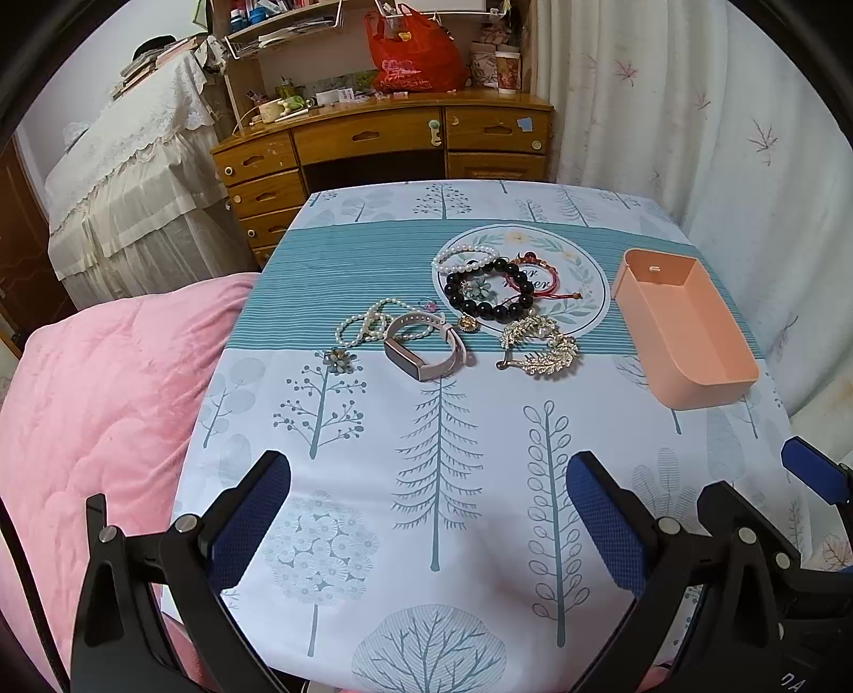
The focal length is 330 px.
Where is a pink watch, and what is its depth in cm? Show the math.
Location: (425, 371)
Edges: (394, 362), (452, 327)
Span in pixels = sqrt((452 - 394)^2 + (362 - 327)^2) = 68 px
True span ≈ 5.8 cm
Distance = focal length * true span / span in pixels = 330 * 5.8 / 68 = 28.1 cm
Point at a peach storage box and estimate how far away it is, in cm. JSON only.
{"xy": [694, 354], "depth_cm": 26.2}
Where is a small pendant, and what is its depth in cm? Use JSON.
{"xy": [466, 323], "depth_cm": 30.2}
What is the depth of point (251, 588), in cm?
17.8
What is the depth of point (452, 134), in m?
0.837
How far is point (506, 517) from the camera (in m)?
0.204
